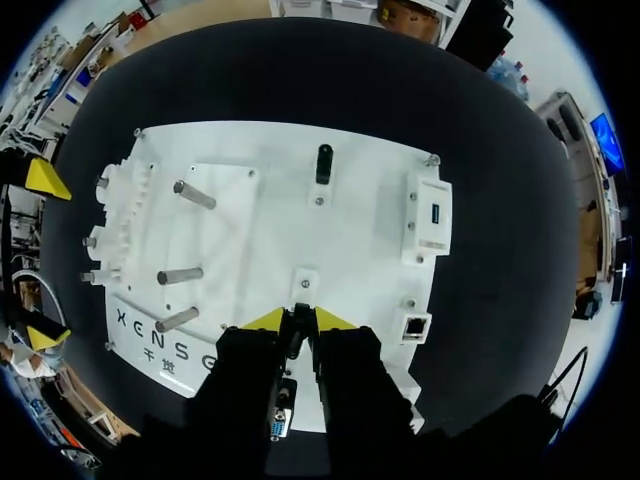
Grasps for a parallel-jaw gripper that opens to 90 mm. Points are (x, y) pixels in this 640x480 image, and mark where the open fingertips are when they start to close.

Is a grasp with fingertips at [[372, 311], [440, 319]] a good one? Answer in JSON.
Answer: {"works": true}

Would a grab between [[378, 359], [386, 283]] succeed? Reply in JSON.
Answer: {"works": false, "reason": "slips"}

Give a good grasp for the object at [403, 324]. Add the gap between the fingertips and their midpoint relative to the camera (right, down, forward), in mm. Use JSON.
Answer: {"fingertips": [[378, 322], [432, 323]], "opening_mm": 44, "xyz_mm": [68, 62, 127]}

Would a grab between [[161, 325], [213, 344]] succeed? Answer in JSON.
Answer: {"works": false, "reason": "off_balance"}

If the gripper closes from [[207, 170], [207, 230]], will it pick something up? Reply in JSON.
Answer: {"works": true}

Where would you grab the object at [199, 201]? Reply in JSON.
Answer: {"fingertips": [[181, 328], [252, 227]]}

